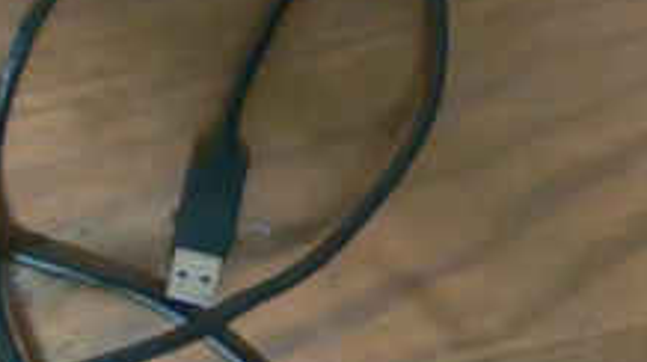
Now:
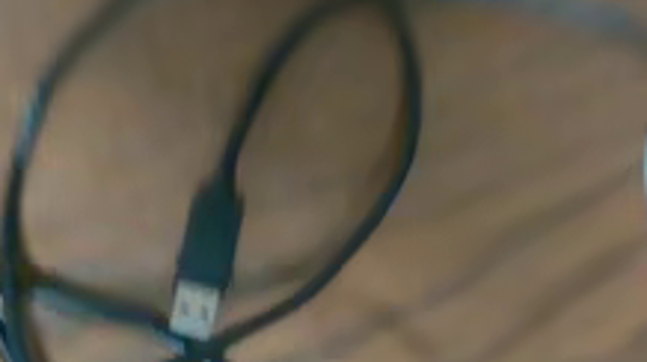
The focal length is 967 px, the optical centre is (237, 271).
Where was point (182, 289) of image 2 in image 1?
[180, 255]
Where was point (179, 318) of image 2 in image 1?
[177, 287]
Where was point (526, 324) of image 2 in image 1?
[559, 292]
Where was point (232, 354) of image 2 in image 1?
[236, 326]
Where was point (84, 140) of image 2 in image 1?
[71, 85]
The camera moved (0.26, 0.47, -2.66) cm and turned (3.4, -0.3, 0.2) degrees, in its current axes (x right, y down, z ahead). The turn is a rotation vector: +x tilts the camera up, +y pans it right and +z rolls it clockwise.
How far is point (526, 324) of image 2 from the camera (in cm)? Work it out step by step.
In image 1: (559, 292)
Lens distortion: small
Corrected for the turn = (559, 292) rotated by (-3.4, 0.3, -0.2) degrees = (566, 348)
Disparity in x = 566 - 526 = 40 px
Pixels from centre = 566 - 237 = 329 px
Depth = (focal length * move right - pixels from centre * move ahead) / disparity = (967 * 0.26 - 329 * (-2.66)) / 40 = (251.42 - (-875.14)) / 40 = 1126.56 / 40 = 28.2 cm
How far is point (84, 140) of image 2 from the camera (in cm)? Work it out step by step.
In image 1: (71, 85)
Lens distortion: small
Corrected for the turn = (71, 85) rotated by (-3.4, 0.3, -0.2) degrees = (77, 145)
Disparity in x = 77 - 84 = -7 px, too small to triangulate
Estimated depth: about 28.2 cm
